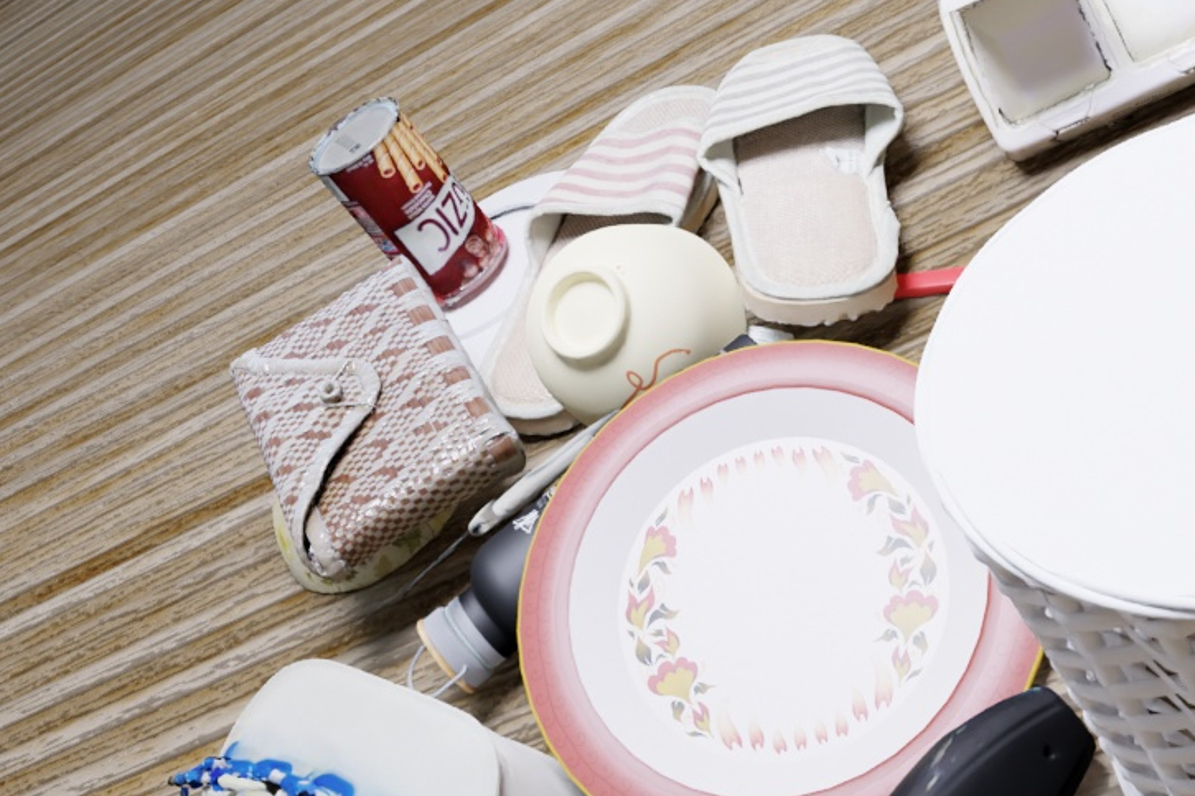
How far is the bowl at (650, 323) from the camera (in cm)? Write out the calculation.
Edge pixels: (532, 363), (725, 259)
Real size parallel to the image plane ≈ 11.2 cm
Apparent size = √((725 - 532)² + (363 - 259)²) = 219 px
Focal length ≈ 1510 px
Distance from the camera = focal length · real size / apparent size = 1510 · 11.2 / 219 = 77.2 cm
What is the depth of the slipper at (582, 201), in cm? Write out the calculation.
Edge pixels: (705, 86), (500, 410)
Real size parallel to the image plane ≈ 22.9 cm
Apparent size = √((705 - 500)² + (410 - 86)²) = 383 px
Distance from the camera = focal length · real size / apparent size = 1510 · 22.9 / 383 = 90.3 cm
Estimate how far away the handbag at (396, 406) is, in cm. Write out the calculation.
Edge pixels: (288, 563), (512, 426)
Real size parallel to the image plane ≈ 14.2 cm
Apparent size = √((512 - 288)² + (563 - 426)²) = 263 px
Distance from the camera = focal length · real size / apparent size = 1510 · 14.2 / 263 = 81.5 cm
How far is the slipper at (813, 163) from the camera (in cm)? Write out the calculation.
Edge pixels: (804, 36), (804, 327)
Real size parallel to the image plane ≈ 16.1 cm
Apparent size = 327 - 36 = 291 px
Distance from the camera = focal length · real size / apparent size = 1510 · 16.1 / 291 = 83.5 cm
